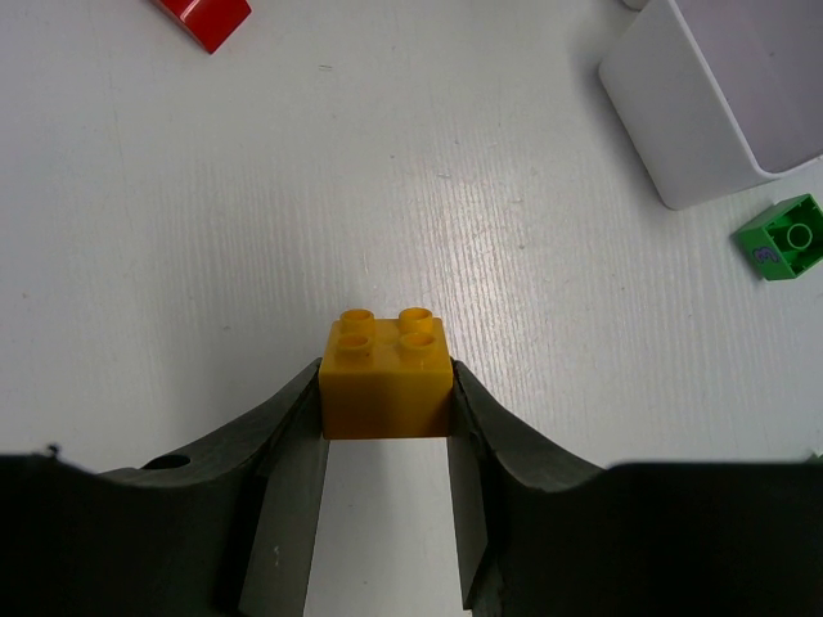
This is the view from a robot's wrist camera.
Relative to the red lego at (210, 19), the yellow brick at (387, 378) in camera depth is closer.
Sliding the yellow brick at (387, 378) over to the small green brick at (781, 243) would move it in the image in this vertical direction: up.
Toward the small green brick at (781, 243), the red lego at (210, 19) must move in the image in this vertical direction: down.
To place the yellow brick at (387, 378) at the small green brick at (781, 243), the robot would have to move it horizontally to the right in the image.
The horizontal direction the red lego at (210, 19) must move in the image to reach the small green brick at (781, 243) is right.
